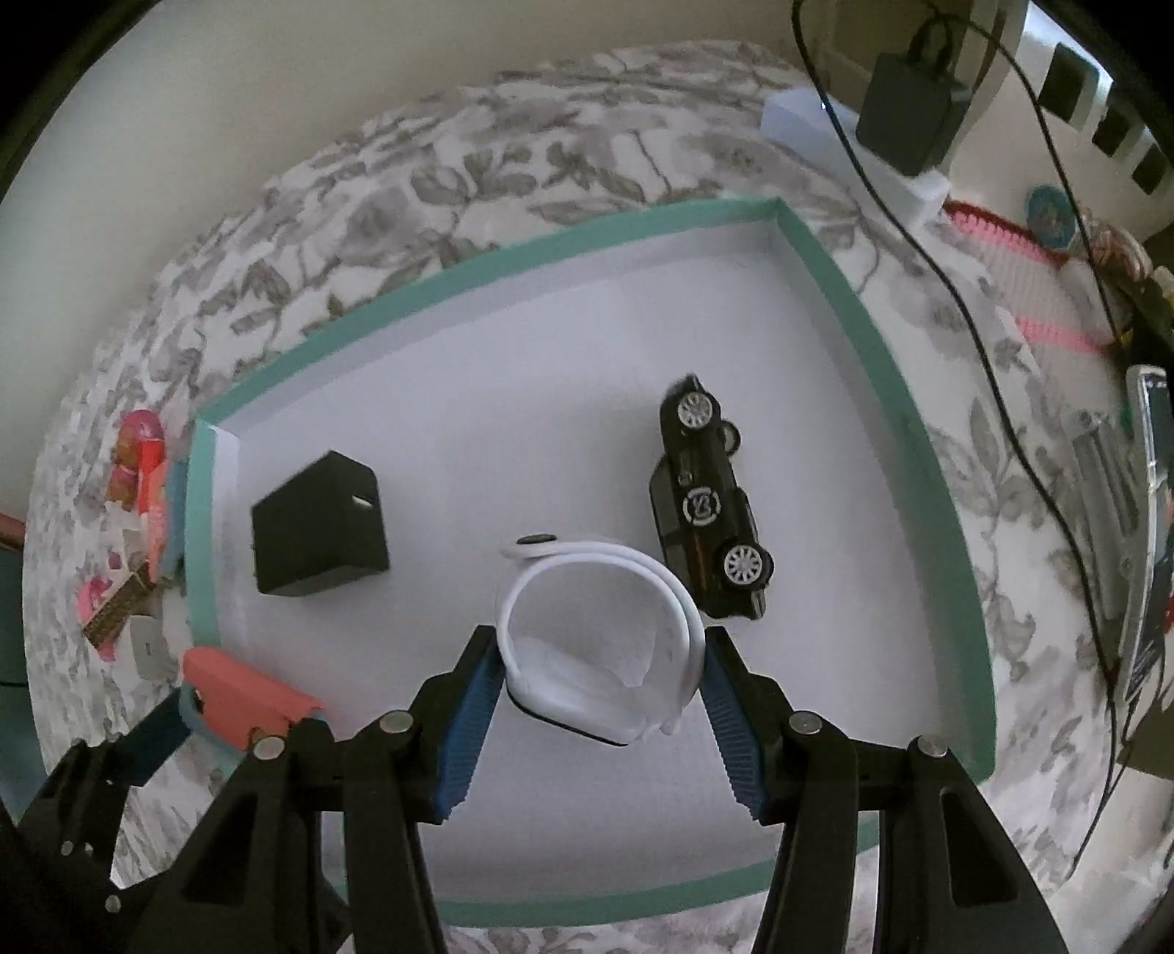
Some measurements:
1. After applying np.flipud to the image, which would appear lower, the white watch or the black toy car?
The black toy car
2. If this photo were turned upside down, which would then appear lower in it: the white watch or the black toy car?
The black toy car
